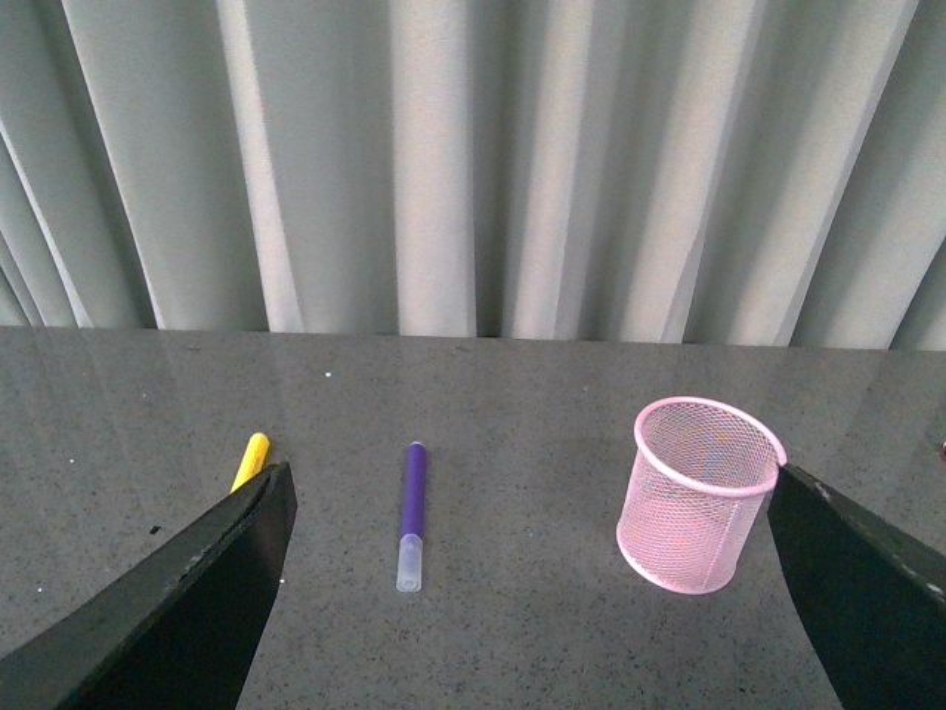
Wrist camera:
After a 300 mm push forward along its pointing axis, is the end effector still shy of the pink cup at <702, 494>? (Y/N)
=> N
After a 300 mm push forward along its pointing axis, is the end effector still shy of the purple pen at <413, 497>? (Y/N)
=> N
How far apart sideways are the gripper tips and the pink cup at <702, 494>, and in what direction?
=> right by 116 mm
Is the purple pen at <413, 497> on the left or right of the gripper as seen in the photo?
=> left
